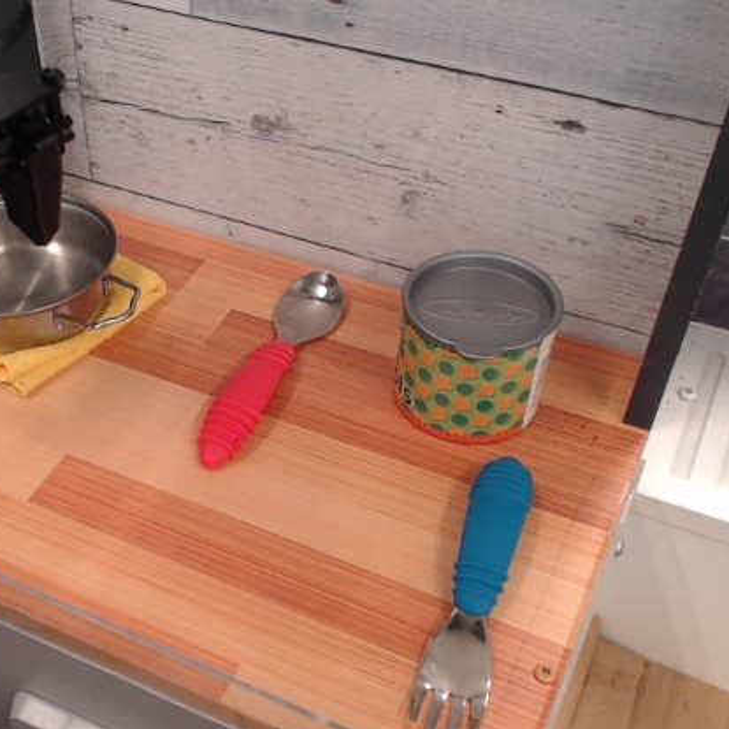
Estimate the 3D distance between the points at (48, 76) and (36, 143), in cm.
2.6
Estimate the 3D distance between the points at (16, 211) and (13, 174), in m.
0.023
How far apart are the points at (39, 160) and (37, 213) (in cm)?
2.7
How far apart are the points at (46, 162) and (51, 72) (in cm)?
3.4
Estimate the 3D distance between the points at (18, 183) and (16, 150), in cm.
2.2
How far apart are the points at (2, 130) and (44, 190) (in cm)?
2.8
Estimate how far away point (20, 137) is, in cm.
41.4
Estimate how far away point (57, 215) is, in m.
0.438
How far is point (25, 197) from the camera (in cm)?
43.5
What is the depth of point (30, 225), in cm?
44.8
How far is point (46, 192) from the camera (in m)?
0.425
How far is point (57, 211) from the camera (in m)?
0.437
